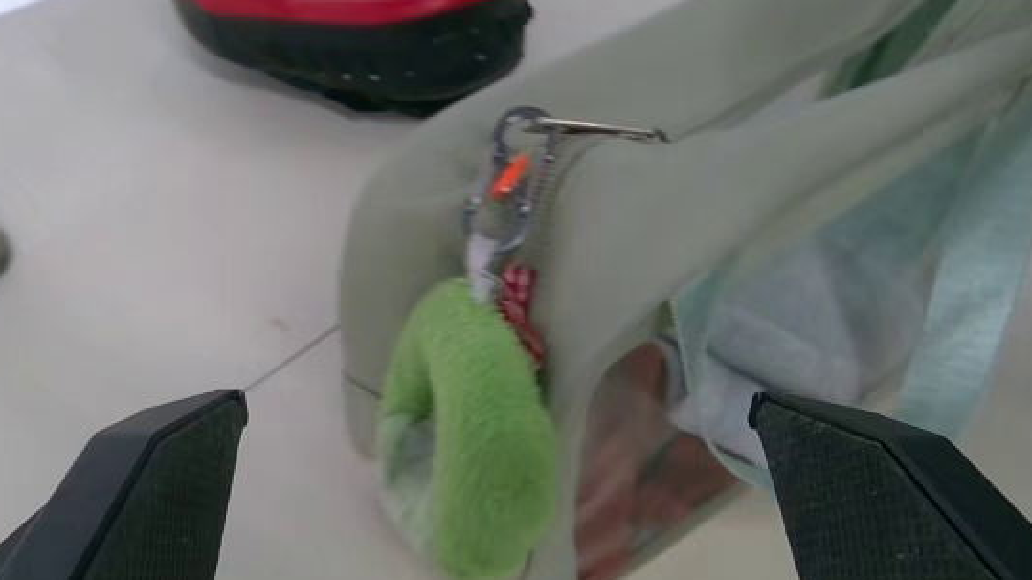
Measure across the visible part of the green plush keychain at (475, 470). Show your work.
Real size ≈ 6.3 cm
Endpoints: (421, 301), (509, 575)
Apparent size = √((509 − 421)² + (575 − 301)²) = 288 px
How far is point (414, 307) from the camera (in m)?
0.191
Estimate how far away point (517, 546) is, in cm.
15.0
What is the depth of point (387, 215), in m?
0.186
